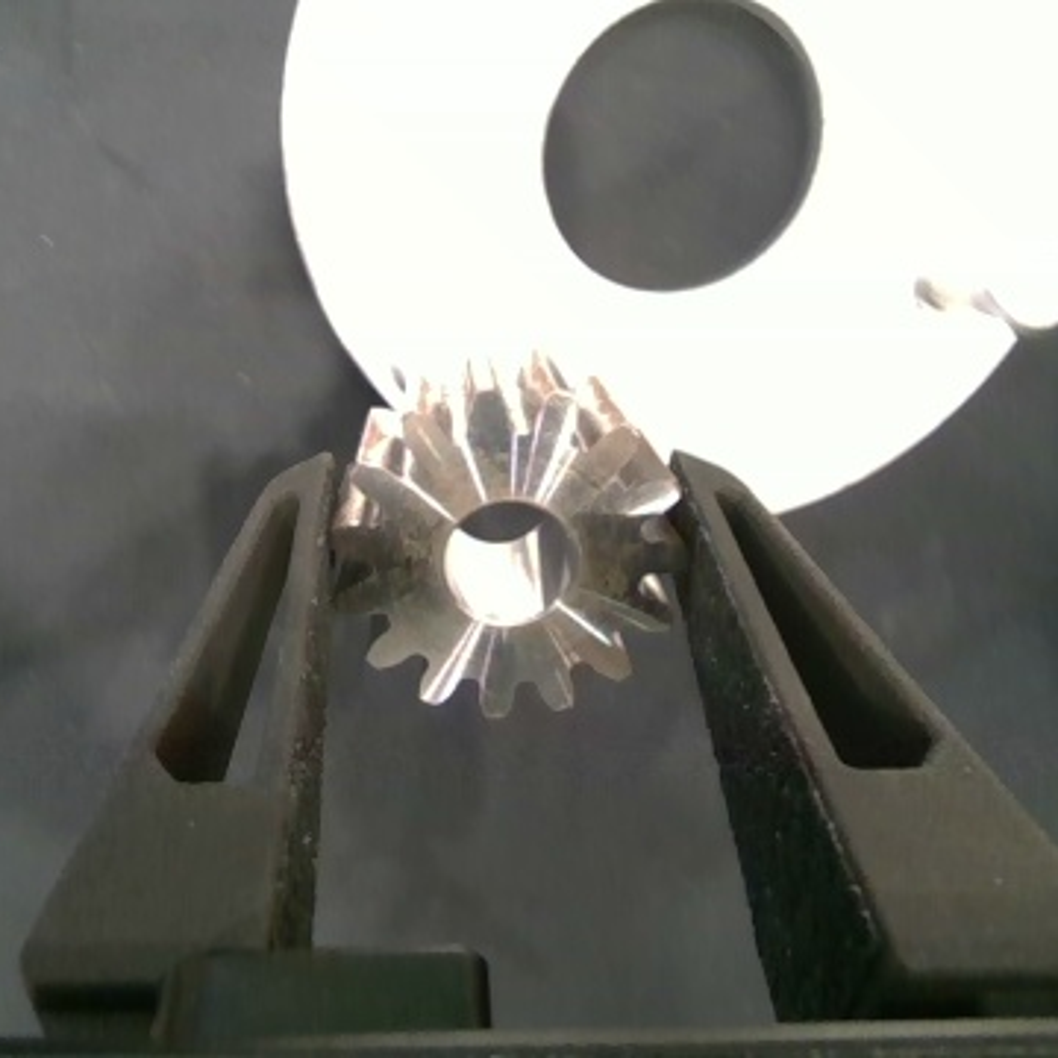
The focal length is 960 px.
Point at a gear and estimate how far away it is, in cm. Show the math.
Location: (506, 545)
Edges: (491, 367), (521, 683)
Apparent size = sqrt((521 - 491)**2 + (683 - 367)**2) = 317 px
Real size ~ 3.8 cm
Depth = focal length * real size / apparent size = 960 * 3.8 / 317 = 11.5 cm
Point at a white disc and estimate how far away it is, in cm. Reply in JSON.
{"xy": [789, 368], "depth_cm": 17.4}
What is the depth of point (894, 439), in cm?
17.7
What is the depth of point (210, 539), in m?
0.199
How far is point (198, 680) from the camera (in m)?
0.087
